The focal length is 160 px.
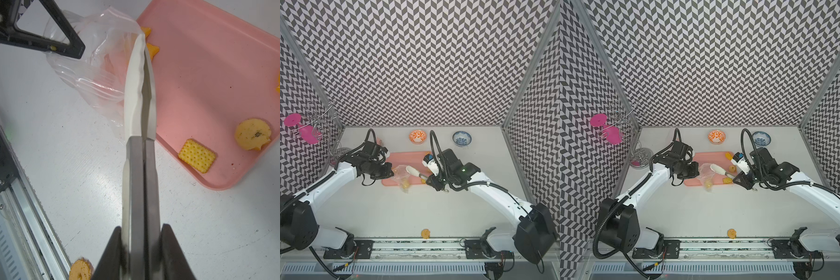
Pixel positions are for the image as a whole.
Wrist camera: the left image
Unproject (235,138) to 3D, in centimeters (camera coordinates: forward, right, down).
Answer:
(23.7, 13.6, -0.2)

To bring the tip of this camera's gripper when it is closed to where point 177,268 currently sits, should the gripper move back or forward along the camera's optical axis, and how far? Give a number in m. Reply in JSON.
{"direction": "back", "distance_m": 0.032}

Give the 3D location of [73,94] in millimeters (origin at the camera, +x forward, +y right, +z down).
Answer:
(329, -143, -90)

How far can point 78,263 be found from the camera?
9.86 inches

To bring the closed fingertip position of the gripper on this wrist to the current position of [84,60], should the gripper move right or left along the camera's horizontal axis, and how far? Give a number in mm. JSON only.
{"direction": "left", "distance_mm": 59}

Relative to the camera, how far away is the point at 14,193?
31.1 cm

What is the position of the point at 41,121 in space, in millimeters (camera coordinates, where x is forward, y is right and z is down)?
(333, -219, -39)

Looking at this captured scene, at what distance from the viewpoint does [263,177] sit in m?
0.225

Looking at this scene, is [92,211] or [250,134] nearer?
[250,134]

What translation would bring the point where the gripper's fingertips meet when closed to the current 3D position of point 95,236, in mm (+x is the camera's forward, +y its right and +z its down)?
(163, -74, 98)

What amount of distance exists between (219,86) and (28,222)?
1.368ft

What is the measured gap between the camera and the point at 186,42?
292 millimetres

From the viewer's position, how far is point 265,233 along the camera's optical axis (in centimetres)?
21.1

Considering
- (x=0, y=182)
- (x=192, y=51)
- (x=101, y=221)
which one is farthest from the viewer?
(x=0, y=182)

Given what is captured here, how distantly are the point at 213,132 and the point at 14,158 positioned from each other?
400 mm

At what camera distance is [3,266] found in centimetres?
27.9

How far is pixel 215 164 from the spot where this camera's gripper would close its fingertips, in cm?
18.4

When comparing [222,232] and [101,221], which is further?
[101,221]

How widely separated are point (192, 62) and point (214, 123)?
4.27 inches

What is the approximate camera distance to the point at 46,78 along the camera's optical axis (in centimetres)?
35.7

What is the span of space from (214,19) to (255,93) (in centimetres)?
14.4

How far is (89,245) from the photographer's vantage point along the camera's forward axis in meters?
0.255

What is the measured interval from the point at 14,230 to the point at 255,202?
42.3 centimetres

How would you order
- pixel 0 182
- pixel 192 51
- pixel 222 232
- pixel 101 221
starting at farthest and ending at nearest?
pixel 0 182 > pixel 192 51 > pixel 101 221 > pixel 222 232

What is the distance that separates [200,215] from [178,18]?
32.3 centimetres

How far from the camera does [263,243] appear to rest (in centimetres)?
20.9
